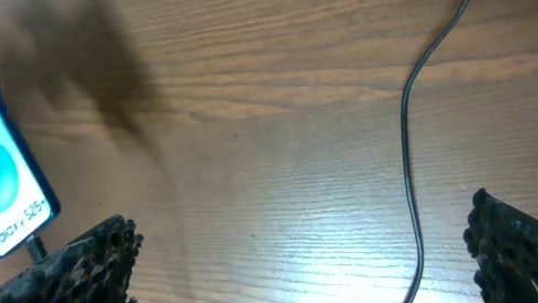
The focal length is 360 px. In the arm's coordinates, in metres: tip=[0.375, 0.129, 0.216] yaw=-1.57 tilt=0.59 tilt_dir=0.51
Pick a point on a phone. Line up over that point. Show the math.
Phone: at (0, 180)
Going straight down, the gripper lands at: (369, 166)
Gap right in the image ≈ -0.254 m
Gap up in the image ≈ -0.009 m
Image right, in the arm's axes = (cos(yaw), sin(yaw)) = (cos(-1.57), sin(-1.57)) = (0.001, -1.000)
Image up, in the arm's axes = (-sin(yaw), cos(yaw)) = (1.000, 0.001)
Move = gap right · image right + gap up · image up = -0.254 · (0.001, -1.000) + (-0.009) · (1.000, 0.001) = (-0.009, 0.254) m
New position = tip + move = (0.375, 0.129) + (-0.009, 0.254) = (0.366, 0.383) m
Distance to move = √((-0.009)² + 0.254²) = 0.254 m
Lined up already (within 0.02 m)? 0.254 ≥ 0.02, so no
